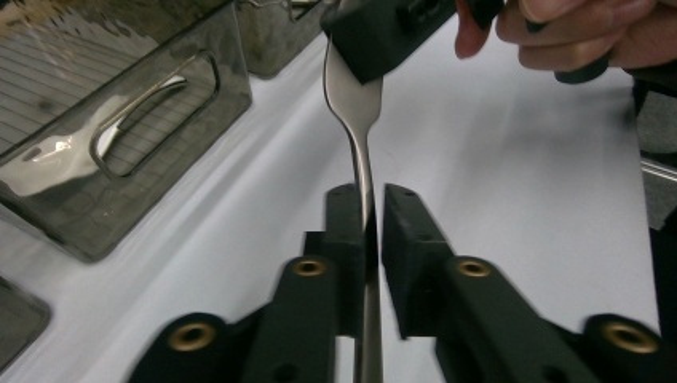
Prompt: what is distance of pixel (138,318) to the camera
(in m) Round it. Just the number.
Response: 0.16

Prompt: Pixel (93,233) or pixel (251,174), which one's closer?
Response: pixel (93,233)

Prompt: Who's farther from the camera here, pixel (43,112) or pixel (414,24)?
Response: pixel (43,112)

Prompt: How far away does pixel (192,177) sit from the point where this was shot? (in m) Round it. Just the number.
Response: 0.21

